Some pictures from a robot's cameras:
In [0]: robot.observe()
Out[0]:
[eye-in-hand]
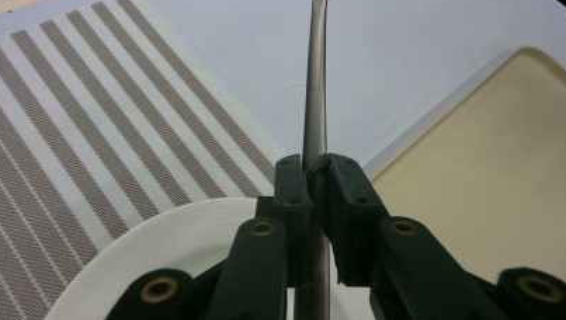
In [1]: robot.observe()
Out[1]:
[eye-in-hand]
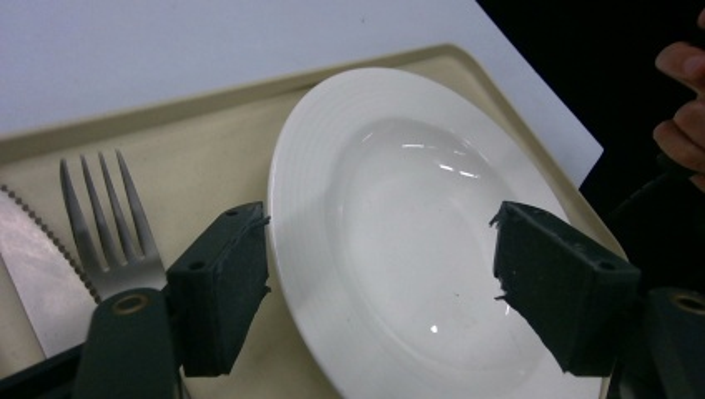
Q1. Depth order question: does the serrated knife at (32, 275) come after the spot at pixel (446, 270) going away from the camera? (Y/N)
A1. N

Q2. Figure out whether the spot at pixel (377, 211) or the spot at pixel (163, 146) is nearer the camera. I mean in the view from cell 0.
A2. spot at pixel (377, 211)

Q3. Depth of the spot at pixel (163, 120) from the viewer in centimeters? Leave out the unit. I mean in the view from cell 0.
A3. 25.6

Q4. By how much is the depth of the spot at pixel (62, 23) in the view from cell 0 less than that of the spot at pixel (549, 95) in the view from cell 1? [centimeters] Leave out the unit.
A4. 16.3

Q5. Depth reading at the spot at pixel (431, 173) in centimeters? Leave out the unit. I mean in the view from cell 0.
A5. 27.6

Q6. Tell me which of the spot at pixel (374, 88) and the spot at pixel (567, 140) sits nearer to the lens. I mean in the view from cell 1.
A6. spot at pixel (374, 88)

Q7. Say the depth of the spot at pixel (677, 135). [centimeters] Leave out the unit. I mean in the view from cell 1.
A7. 23.3

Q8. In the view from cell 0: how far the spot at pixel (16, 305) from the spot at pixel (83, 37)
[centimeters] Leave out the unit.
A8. 21.6

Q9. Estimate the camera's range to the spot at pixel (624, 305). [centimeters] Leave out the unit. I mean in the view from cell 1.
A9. 6.6

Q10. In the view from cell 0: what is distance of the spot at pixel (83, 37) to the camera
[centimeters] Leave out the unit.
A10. 27.3

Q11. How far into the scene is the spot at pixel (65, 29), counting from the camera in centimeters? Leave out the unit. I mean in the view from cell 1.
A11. 17.0

